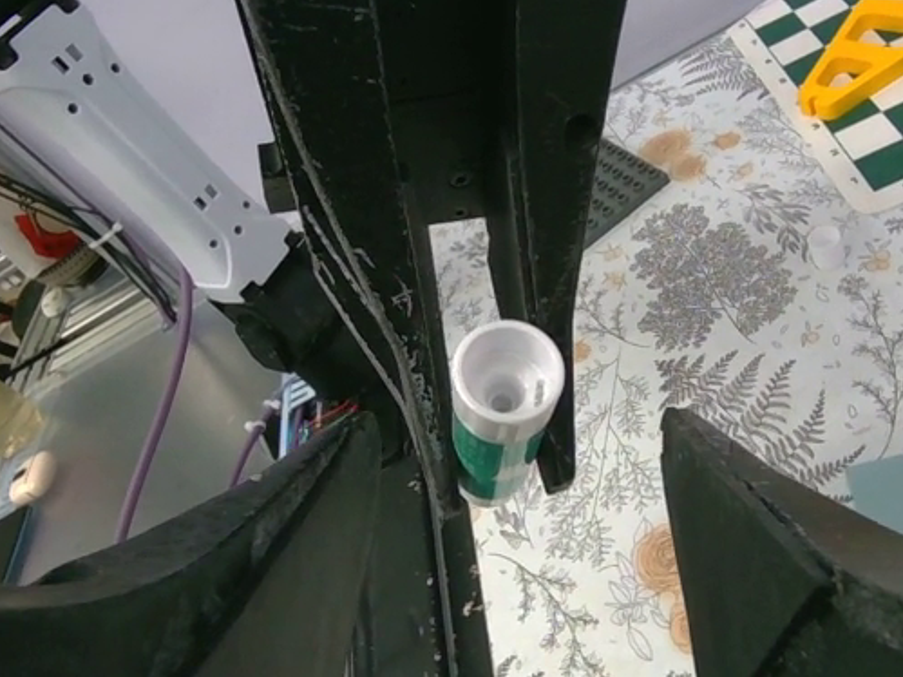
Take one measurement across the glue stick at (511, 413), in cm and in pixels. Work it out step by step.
Actual span ≈ 1.7 cm
Edge pixels: (455, 413), (551, 413)
Span in the image = 551 - 455 = 96 px
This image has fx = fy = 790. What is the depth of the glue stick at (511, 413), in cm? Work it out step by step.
Depth = focal length * actual span / span in the image = 790 * 1.7 / 96 = 14.0 cm
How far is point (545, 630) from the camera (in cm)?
43.5
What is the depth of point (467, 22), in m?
0.154
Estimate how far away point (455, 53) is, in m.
0.158
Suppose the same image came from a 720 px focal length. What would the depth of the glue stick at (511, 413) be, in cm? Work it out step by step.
Depth = focal length * actual span / span in the image = 720 * 1.7 / 96 = 12.8 cm
